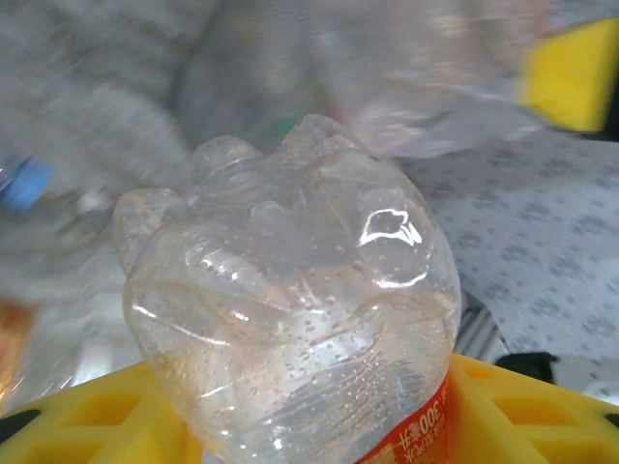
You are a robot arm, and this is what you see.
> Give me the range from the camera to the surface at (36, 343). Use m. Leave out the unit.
0.236
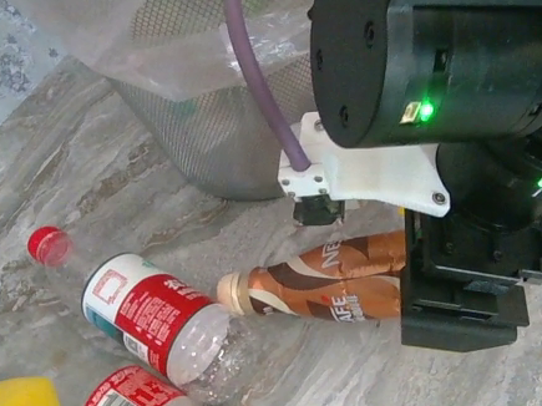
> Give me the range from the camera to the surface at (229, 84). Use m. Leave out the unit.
0.289
